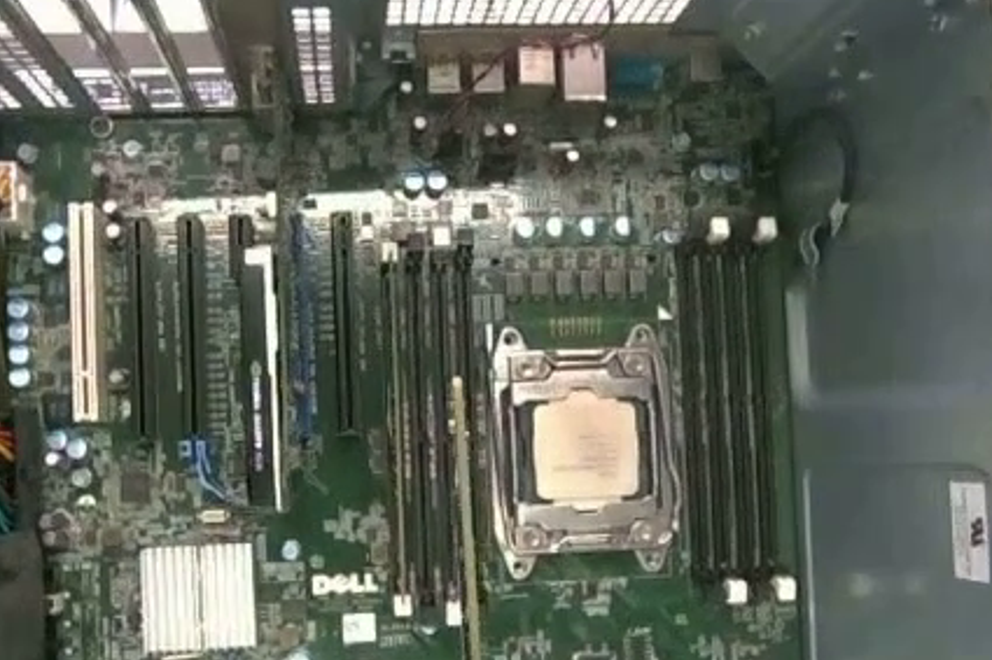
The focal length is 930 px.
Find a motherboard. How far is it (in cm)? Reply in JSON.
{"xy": [407, 383], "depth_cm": 37.9}
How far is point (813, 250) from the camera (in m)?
0.37
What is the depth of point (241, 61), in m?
0.32
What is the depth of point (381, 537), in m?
0.38
